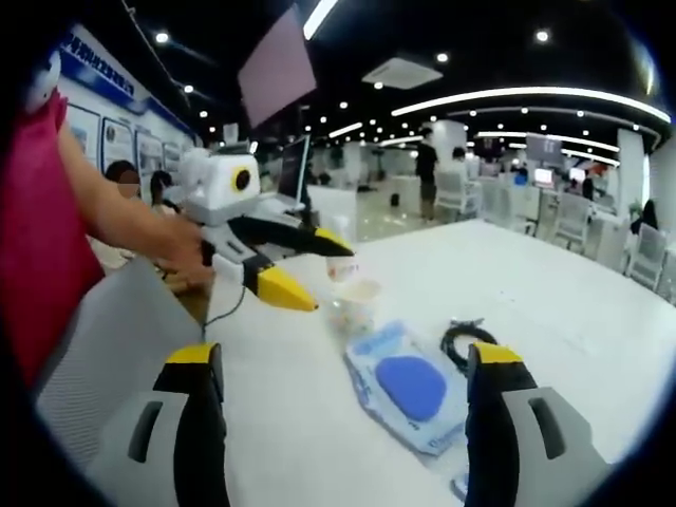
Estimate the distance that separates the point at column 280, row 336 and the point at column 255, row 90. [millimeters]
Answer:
983
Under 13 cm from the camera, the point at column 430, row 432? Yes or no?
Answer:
No.
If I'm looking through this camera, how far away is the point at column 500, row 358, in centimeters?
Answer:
7.4
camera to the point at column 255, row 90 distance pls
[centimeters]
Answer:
75.5
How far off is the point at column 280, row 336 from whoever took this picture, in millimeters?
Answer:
362
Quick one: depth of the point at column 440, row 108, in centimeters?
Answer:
433.6
